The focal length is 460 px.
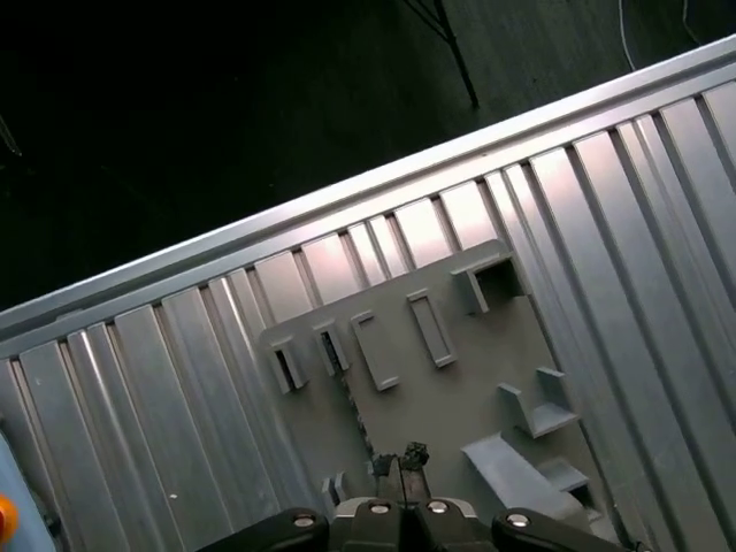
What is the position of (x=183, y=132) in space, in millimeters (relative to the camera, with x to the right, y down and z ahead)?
(-476, -389, 1179)

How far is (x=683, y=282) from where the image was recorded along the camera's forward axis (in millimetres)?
367

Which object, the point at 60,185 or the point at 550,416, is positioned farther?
the point at 60,185

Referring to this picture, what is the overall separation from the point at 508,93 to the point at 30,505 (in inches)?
48.42

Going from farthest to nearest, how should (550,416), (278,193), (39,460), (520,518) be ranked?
(278,193), (39,460), (550,416), (520,518)

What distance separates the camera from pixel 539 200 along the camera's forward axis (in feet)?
1.22

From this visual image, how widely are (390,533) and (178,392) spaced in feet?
0.98

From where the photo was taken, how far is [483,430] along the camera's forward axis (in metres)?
0.35

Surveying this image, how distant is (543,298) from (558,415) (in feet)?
0.30

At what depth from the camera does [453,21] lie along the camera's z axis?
3.912 ft

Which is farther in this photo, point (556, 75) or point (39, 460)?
point (556, 75)

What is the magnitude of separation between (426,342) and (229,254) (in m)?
0.17

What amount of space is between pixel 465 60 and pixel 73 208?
109.0cm

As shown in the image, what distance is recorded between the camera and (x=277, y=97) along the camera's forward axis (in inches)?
46.66

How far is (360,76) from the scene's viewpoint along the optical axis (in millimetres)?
1186

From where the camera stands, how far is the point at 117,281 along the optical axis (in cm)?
36.1

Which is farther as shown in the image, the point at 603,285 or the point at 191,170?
the point at 191,170

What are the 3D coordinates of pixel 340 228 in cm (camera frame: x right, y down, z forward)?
(-2.0, -4.3, 36.6)

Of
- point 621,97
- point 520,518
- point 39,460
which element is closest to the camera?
point 520,518

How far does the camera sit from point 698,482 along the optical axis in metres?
0.36

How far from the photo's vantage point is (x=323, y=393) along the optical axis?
0.35 meters

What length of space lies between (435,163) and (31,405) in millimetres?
374

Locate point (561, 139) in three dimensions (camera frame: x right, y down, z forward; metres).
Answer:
(0.161, -0.117, 0.373)
